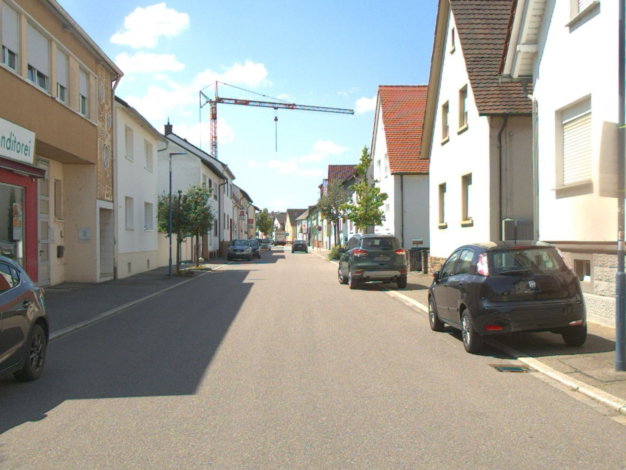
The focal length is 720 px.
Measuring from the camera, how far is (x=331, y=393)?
733cm

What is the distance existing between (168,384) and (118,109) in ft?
70.5

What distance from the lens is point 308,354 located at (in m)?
9.64

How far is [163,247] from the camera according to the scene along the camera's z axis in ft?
126

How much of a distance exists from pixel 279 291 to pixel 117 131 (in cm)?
1041

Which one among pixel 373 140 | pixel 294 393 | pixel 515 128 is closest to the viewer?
pixel 294 393

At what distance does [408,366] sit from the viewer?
29.0 feet

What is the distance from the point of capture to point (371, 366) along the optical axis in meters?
8.85

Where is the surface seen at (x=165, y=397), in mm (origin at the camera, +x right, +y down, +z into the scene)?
(-1451, 1534, 7014)

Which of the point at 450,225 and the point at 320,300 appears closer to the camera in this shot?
the point at 320,300

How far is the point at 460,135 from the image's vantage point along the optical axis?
75.2 feet

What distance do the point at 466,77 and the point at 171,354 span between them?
51.1 feet

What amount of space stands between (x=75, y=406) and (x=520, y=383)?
15.5ft

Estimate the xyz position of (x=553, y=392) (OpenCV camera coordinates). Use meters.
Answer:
(2.50, 1.56, 7.51)

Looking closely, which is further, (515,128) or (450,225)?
(450,225)

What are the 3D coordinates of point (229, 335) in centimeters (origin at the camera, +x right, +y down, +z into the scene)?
(-134, 155, 1148)

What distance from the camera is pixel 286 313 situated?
14904 millimetres

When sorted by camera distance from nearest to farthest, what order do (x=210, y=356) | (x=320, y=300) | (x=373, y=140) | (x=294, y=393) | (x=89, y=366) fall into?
1. (x=294, y=393)
2. (x=89, y=366)
3. (x=210, y=356)
4. (x=320, y=300)
5. (x=373, y=140)

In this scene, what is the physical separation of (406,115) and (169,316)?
92.2 ft

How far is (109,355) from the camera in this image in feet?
32.3

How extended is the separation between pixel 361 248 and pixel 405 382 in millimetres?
14646

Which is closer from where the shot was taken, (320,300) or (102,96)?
(320,300)

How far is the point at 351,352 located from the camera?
984 cm
